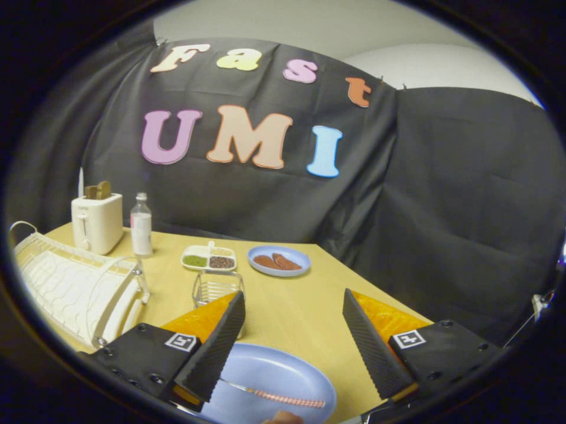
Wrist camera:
Camera-to-point (x=346, y=359) range? [meters] Use a full sentence. -> From the lens, point (x=346, y=359) is about 0.206 m away.
How far is point (x=342, y=259) from me, looking through this camera? [meters] Use a full sentence. -> In this image, the depth of point (x=342, y=259) is roughly 1.065 m.
what is distance of point (x=361, y=215) to the camera
[meters] Use a full sentence. -> The camera sees point (x=361, y=215) at a depth of 1.012 m.
Is the gap between the camera and point (x=365, y=98) smaller than 0.41 m? Write 1 for yes and 0 for no. -> 0
Depth to point (x=411, y=189), please. [meters] Use a full sentence. -> From the viewpoint of this photo, point (x=411, y=189) is 0.827 m away.
